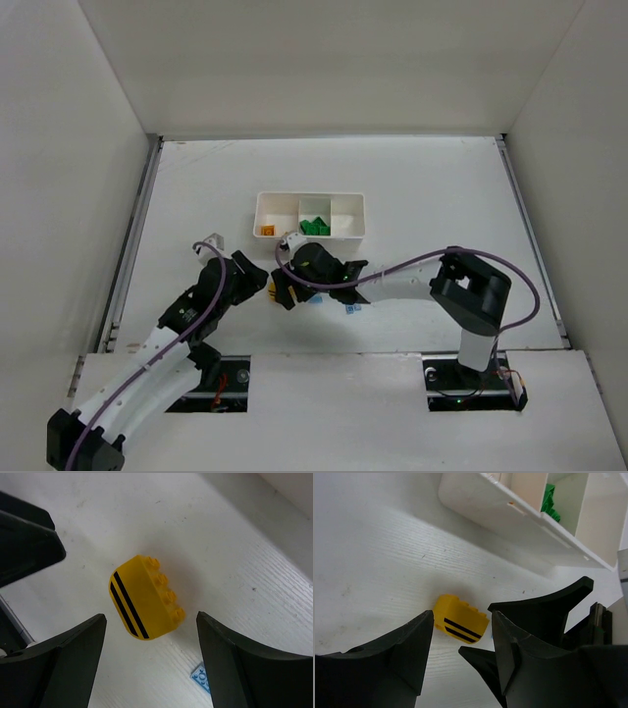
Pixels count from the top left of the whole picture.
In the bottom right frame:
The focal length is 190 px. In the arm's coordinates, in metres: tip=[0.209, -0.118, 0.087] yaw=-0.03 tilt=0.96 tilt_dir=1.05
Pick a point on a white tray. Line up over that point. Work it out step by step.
White tray: at (510, 515)
Spot straight below the gripper: (424, 602)
Gap right in the image ≈ 0.069 m
Gap up in the image ≈ 0.092 m
Image right, in the arm's axes = (cos(yaw), sin(yaw)) = (cos(-0.03), sin(-0.03)) = (1.000, -0.030)
Image up, in the arm's axes = (-sin(yaw), cos(yaw)) = (0.030, 1.000)
Move = gap right · image right + gap up · image up = 0.069 · (1.000, -0.030) + 0.092 · (0.030, 1.000) = (0.072, 0.090) m
Target = tip + move = (0.209, -0.118) + (0.072, 0.090) = (0.281, -0.028) m
Distance to move = √(0.072² + 0.090²) = 0.115 m
Already lined up (within 0.02 m)? 0.115 ≥ 0.02, so no
